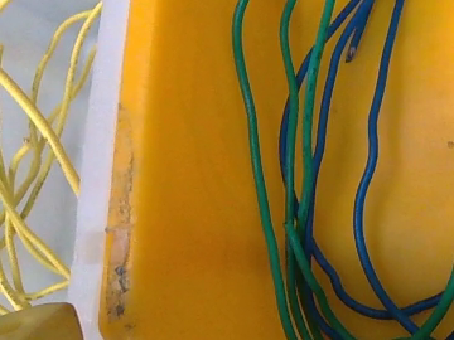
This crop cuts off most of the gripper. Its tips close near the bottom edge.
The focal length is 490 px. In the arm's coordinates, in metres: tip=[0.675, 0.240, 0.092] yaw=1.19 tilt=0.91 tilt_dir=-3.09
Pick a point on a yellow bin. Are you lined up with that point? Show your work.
Yellow bin: pixel (189, 299)
Where the gripper would land if lowered vertically: (383, 323)
Error right in the picture ≈ -0.030 m
Error up in the picture ≈ 0.006 m
Picture right, in the arm's axes = (cos(yaw), sin(yaw)) = (cos(1.19), sin(1.19)) = (0.372, 0.928)
Picture up, in the arm's axes = (-sin(yaw), cos(yaw)) = (-0.928, 0.372)
Move = error right × picture right + error up × picture up = -0.030 × (0.372, 0.928) + 0.006 × (-0.928, 0.372) = (-0.017, -0.026) m
New position = tip + move = (0.675, 0.240) + (-0.017, -0.026) = (0.658, 0.214) m
Distance to move = √((-0.017)² + (-0.026)²) = 0.031 m
Lined up (within 0.02 m)? 0.031 ≥ 0.02, so no
